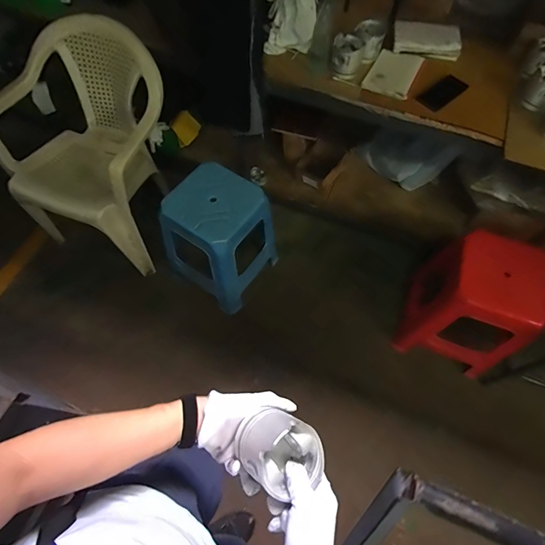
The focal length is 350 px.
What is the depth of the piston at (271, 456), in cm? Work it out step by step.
Opposite edges: (263, 409), (314, 488)
Real size across the view ≈ 12.6 cm
Size in the image = √((314 − 263)² + (488 − 409)²) = 94 px
Depth = focal length × real size ÷ size in the image = 350 × 12.6 ÷ 94 = 46.9 cm
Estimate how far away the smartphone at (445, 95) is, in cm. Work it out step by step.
Opposite edges: (424, 106), (460, 79)
Real size across the view ≈ 13.6 cm
Size in the image = √((460 − 424)² + (106 − 79)²) = 45 px
Depth = focal length × real size ÷ size in the image = 350 × 13.6 ÷ 45 = 105.8 cm
